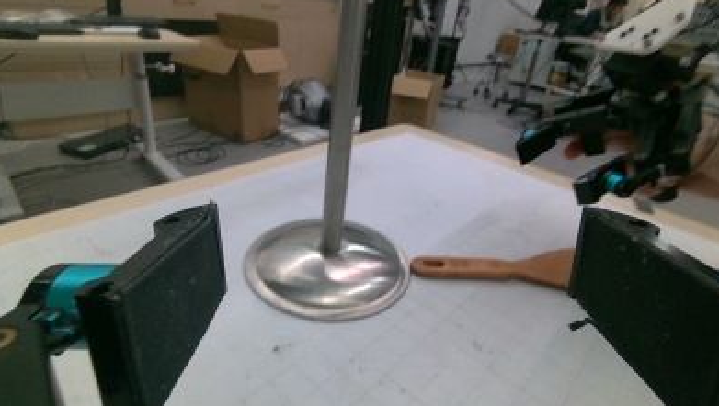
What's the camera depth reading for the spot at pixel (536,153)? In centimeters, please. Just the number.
38
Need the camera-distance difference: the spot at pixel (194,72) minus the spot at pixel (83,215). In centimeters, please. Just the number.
181
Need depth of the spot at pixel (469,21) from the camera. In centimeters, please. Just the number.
405
